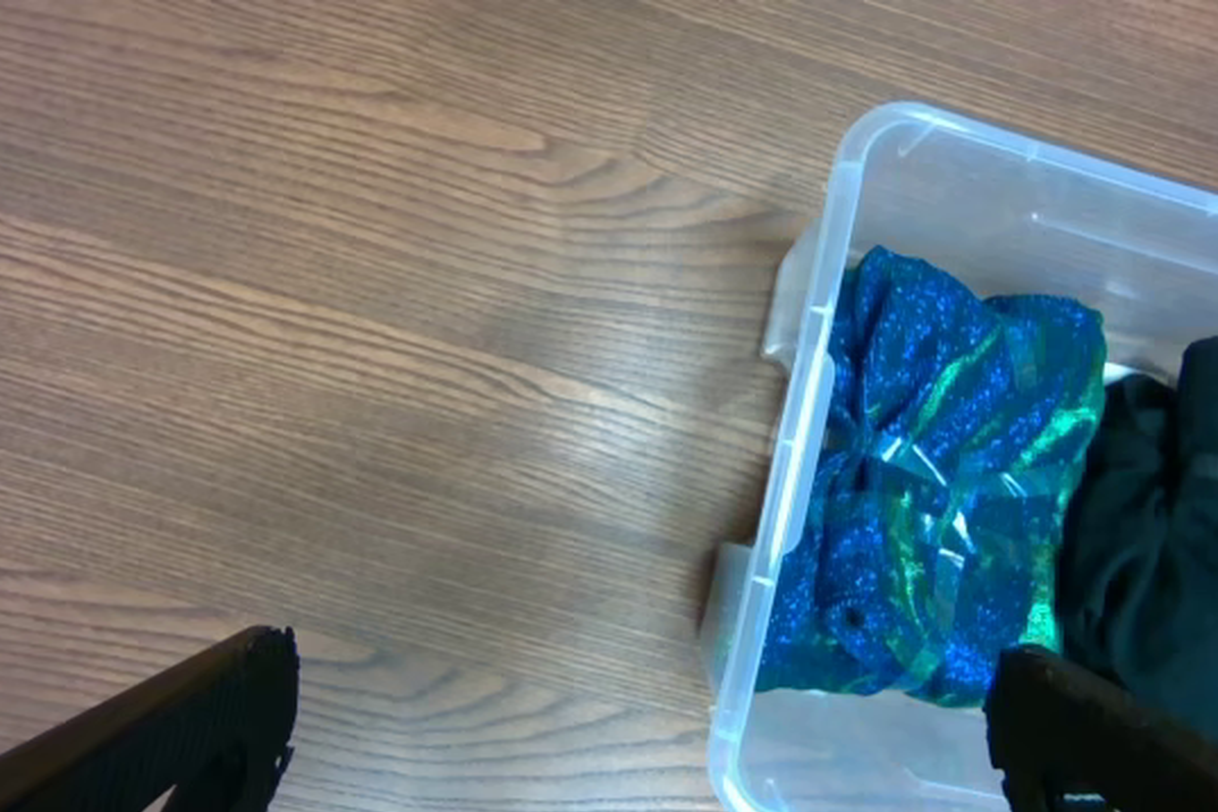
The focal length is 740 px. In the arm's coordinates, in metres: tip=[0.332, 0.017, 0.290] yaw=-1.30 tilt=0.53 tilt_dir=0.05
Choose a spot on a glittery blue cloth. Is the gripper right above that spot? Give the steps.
Glittery blue cloth: pixel (915, 579)
Spot straight below the gripper: (573, 506)
Error right in the image ≈ 0.150 m
Error up in the image ≈ -0.026 m
Image right, in the arm's axes = (cos(yaw), sin(yaw)) = (cos(-1.30), sin(-1.30)) = (0.267, -0.964)
Image up, in the arm's axes = (-sin(yaw), cos(yaw)) = (0.964, 0.267)
Move = error right × image right + error up × image up = 0.150 × (0.267, -0.964) + (-0.026) × (0.964, 0.267) = (0.015, -0.152) m
Target = tip + move = (0.332, 0.017) + (0.015, -0.152) = (0.347, -0.135) m
Distance to move = √(0.015² + (-0.152)²) = 0.153 m
Lined up (within 0.02 m)? 0.153 ≥ 0.02, so no
